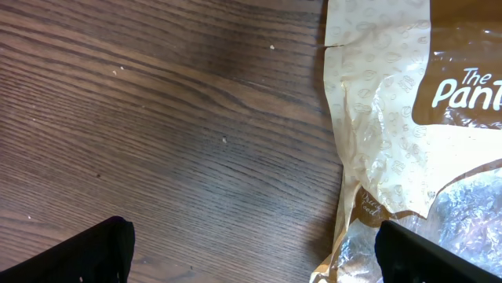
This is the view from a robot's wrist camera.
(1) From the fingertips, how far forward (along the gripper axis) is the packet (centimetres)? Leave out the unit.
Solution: 4.4
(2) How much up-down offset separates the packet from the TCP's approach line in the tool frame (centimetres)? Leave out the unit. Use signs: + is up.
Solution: +4.9
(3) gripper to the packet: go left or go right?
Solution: right
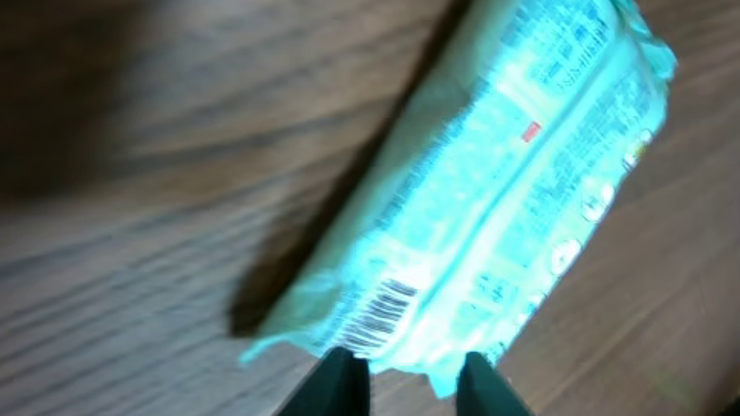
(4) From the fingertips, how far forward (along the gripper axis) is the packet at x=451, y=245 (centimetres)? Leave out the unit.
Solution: 3.5
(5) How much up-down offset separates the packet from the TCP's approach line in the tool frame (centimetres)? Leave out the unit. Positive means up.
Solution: +0.7
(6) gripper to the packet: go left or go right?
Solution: right
